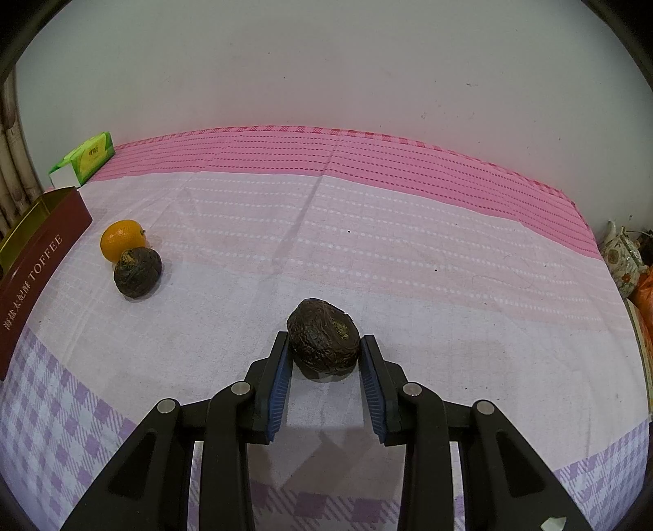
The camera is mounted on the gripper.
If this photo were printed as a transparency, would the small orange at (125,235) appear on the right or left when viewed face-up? left
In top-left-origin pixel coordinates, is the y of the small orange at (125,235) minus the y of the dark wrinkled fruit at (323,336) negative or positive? negative
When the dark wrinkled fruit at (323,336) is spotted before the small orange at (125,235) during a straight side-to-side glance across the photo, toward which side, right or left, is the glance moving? left
